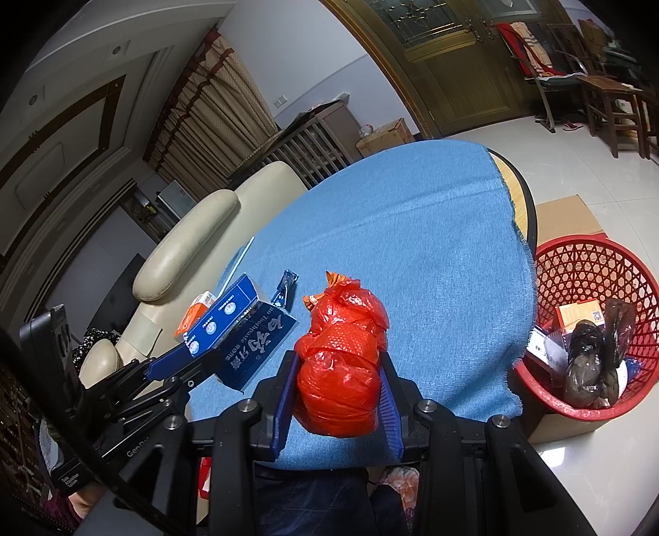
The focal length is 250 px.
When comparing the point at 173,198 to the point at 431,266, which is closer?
the point at 431,266

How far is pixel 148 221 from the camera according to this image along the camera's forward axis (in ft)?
10.411

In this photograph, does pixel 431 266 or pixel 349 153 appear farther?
pixel 349 153

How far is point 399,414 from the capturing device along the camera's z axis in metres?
0.070

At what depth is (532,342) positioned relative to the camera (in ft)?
0.745

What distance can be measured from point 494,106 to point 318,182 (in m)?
1.953

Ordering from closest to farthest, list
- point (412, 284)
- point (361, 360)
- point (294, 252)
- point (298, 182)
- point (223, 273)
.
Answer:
point (361, 360) → point (412, 284) → point (294, 252) → point (223, 273) → point (298, 182)

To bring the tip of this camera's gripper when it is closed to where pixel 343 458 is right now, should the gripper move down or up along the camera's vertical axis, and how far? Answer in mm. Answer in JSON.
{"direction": "down", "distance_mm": 120}

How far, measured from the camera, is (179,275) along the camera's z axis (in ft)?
2.240

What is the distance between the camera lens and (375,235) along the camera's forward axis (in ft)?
1.328

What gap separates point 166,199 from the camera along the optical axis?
317.0cm

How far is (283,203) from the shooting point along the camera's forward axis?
1024 millimetres

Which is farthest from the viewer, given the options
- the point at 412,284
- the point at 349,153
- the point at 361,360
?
the point at 349,153

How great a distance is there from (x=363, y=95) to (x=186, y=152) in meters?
2.684

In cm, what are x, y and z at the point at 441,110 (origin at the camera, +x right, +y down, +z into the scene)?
(105.2, -174.1, 183.6)

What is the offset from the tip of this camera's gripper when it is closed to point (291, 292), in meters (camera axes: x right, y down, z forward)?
(-0.075, -0.032, 0.314)

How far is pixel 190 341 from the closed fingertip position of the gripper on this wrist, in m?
0.139

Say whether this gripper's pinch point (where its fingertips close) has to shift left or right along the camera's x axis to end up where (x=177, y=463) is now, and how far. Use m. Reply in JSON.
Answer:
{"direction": "left", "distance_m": 0.043}

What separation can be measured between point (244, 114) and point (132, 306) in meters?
3.011

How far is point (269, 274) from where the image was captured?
0.559m

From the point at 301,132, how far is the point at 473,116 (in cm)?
166.4

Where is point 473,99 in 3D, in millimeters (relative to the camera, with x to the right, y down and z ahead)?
(1317, -1790, 1595)

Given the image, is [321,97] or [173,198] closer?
[321,97]

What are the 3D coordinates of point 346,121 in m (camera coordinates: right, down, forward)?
(0.119, -1.596, 2.021)

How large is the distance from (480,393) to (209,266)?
0.826 m

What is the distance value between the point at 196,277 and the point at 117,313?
3.236m

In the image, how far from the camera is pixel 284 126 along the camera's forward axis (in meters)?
2.477
